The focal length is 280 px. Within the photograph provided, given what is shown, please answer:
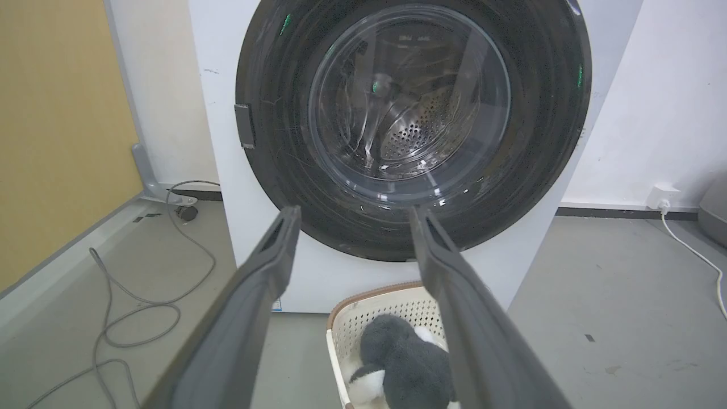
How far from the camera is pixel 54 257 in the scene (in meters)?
0.698

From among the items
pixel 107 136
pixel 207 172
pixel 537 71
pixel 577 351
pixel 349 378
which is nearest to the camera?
pixel 537 71

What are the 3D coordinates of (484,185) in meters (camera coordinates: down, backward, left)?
(-0.022, -0.468, -0.207)

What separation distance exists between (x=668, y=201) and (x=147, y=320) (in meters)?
1.849

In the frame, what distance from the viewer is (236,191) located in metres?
0.485

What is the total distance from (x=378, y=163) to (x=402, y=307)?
31.3 centimetres

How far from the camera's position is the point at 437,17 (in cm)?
36.7

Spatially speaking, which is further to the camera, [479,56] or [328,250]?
[328,250]

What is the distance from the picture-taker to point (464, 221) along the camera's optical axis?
18.99 inches

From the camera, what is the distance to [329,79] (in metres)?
0.423

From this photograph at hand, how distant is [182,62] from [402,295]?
970 millimetres

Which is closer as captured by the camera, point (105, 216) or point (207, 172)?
point (105, 216)

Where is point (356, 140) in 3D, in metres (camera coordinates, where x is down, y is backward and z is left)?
(-0.102, -0.493, 0.010)

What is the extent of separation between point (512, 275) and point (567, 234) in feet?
2.110

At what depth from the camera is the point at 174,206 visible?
1.059 m

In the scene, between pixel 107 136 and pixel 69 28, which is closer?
pixel 69 28

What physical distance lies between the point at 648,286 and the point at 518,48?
947 millimetres

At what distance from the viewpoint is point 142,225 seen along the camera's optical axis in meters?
0.966

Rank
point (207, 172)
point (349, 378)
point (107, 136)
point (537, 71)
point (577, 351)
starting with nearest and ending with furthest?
1. point (537, 71)
2. point (349, 378)
3. point (577, 351)
4. point (107, 136)
5. point (207, 172)

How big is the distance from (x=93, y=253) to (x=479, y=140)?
1.067 metres

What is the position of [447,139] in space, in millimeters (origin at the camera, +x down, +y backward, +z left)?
(-104, -490, -152)

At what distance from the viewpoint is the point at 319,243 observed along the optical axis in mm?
545

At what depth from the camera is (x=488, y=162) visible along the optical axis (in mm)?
469
